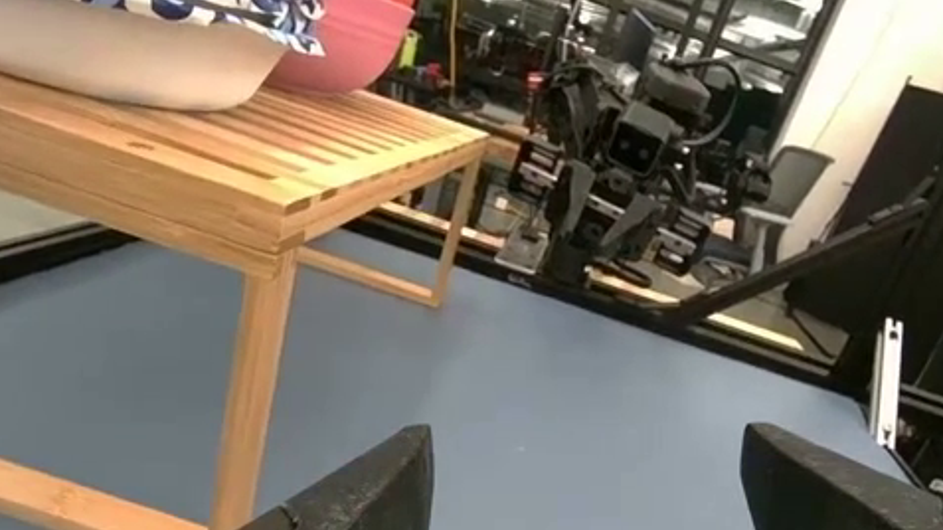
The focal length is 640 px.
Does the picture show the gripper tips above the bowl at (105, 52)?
No.
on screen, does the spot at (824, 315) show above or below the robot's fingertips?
The spot at (824, 315) appears above the robot's fingertips in the picture.
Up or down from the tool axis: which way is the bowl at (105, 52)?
For pointing at the bowl at (105, 52), the required vertical shift in the end effector's frame is up.
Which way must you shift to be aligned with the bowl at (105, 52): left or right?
In the photo, the bowl at (105, 52) is found to the left of the gripper.
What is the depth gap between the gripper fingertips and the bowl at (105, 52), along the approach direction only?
The fingertips would draw level with the bowl at (105, 52) after a forward move of 15.0 centimeters.
